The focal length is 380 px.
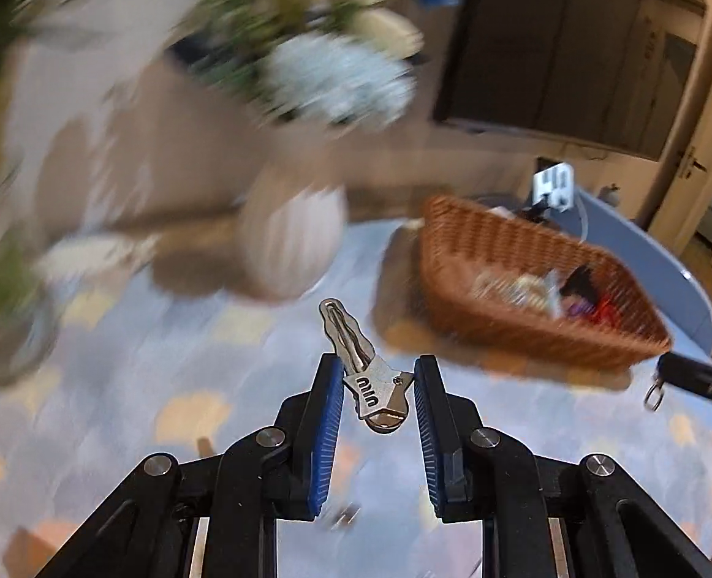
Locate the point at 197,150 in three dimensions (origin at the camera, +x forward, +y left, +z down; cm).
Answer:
(33.4, 15.9, -13.4)

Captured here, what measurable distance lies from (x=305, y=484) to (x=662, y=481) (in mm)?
367

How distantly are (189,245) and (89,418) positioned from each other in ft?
0.648

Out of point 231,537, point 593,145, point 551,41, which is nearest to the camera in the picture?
point 231,537

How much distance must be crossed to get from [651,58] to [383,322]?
713 mm

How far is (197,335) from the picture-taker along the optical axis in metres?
0.293

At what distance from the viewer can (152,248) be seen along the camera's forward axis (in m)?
0.333

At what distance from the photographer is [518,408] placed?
29.2 cm

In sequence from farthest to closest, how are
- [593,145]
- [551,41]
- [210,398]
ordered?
[593,145] → [551,41] → [210,398]

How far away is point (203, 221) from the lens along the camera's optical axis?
14.17 inches

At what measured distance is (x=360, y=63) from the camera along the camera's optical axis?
0.214 metres

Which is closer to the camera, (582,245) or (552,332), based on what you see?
(552,332)

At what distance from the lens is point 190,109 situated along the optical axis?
11.89 inches

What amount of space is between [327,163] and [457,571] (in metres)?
0.301

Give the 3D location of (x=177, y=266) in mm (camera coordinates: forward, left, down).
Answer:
(339, 174, -20)

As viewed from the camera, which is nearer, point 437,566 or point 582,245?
point 437,566

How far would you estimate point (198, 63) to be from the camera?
0.666ft

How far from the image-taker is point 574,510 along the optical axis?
0.062 meters

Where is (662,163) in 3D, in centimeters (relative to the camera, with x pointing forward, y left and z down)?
(122.0, -138.0, -55.3)

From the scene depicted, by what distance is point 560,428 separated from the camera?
0.915ft

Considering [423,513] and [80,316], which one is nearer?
[423,513]

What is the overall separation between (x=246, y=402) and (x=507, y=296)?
275mm

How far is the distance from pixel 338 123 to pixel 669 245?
95.22 inches
